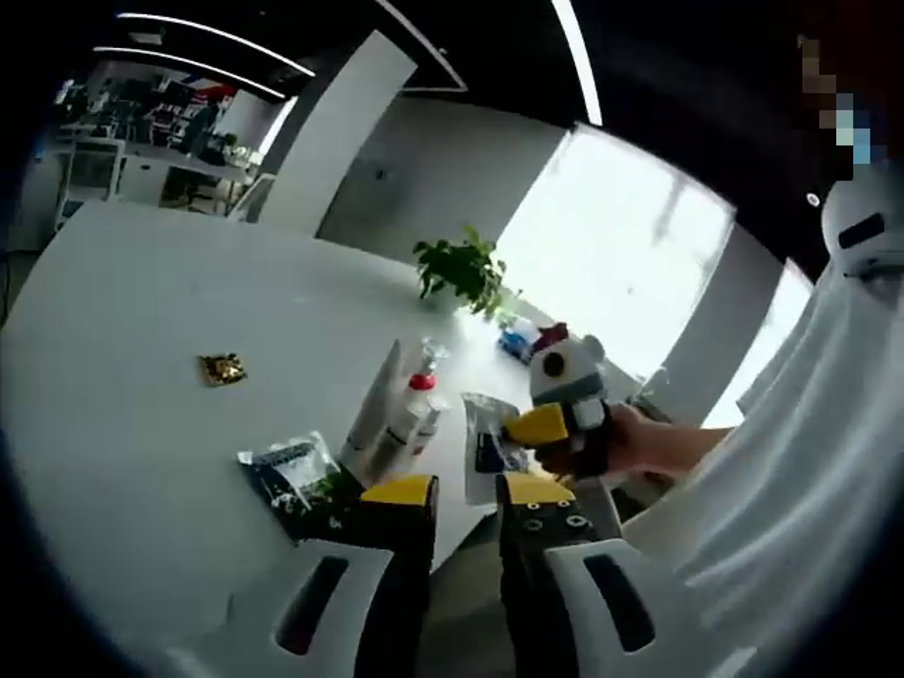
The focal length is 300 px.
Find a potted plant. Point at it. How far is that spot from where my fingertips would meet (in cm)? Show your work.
Where the fingertips would meet: pixel (452, 454), depth: about 12.4 cm
Potted plant: pixel (462, 274), depth: about 107.6 cm
Forward = object depth - fingertip depth = 107.6 - 12.4 = 95.2 cm
Right of the fingertips: about 1.8 cm
Down from the fingertips: about -28.4 cm
Total distance = sqrt(forward^2 + right^2 + down^2) = sqrt(95.2^2 + 1.8^2 + (-28.4)^2) = 99.4 cm
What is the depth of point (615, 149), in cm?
207.5
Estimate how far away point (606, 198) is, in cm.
219.1
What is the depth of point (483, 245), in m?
1.192
